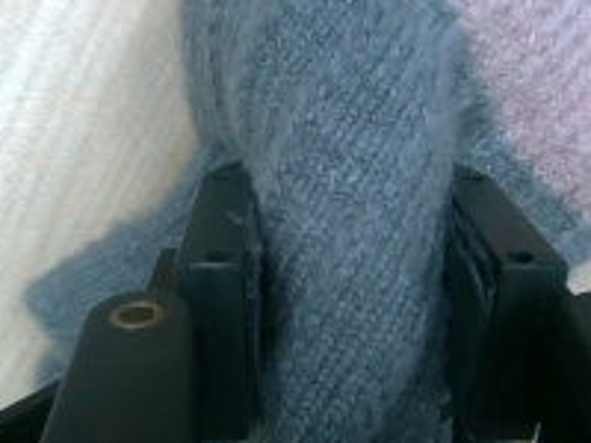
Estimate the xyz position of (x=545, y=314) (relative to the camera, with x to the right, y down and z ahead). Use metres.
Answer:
(0.029, 0.011, 0.075)

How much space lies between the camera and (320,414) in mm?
81

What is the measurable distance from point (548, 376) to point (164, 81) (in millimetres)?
90

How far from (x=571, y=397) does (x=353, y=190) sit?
0.035 metres

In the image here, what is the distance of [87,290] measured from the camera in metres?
0.114

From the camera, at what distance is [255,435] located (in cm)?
8.3

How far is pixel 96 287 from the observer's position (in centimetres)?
11.4

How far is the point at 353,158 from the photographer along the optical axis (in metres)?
0.084

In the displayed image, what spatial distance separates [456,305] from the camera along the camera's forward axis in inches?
3.31

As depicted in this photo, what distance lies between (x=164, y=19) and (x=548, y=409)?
101 millimetres

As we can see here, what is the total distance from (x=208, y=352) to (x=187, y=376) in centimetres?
1.3

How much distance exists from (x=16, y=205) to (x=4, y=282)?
1.5cm

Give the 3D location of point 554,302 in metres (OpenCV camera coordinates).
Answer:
(0.030, 0.010, 0.075)

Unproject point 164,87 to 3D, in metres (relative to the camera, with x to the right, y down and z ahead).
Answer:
(-0.026, -0.027, 0.127)

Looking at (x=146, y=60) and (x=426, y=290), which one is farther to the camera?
(x=146, y=60)

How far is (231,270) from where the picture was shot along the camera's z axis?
0.076m

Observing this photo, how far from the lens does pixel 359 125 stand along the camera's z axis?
0.277 feet

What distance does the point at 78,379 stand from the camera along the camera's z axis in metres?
0.063

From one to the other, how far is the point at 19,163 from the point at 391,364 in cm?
8.3

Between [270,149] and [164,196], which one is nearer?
[270,149]
